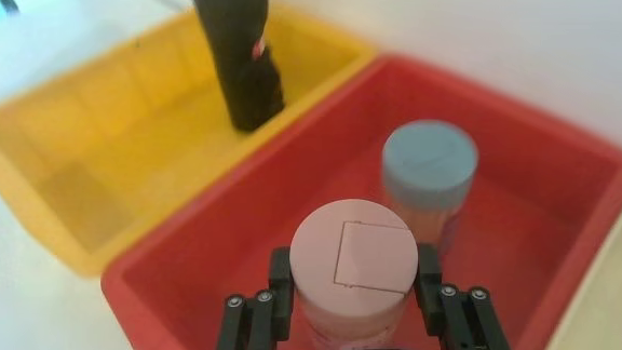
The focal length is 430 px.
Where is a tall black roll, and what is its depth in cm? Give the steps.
Location: (233, 18)
Edges: (202, 26), (268, 6)
Apparent size = √((268 − 202)² + (26 − 6)²) = 69 px
Physical size ≈ 4.7 cm
Distance from the camera = focal length × physical size / apparent size = 430 × 4.7 / 69 = 29.3 cm
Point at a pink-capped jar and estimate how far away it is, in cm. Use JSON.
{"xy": [351, 257], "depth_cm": 15.7}
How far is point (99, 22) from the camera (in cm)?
48.9
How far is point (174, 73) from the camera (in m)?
0.381
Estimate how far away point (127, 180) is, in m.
0.328
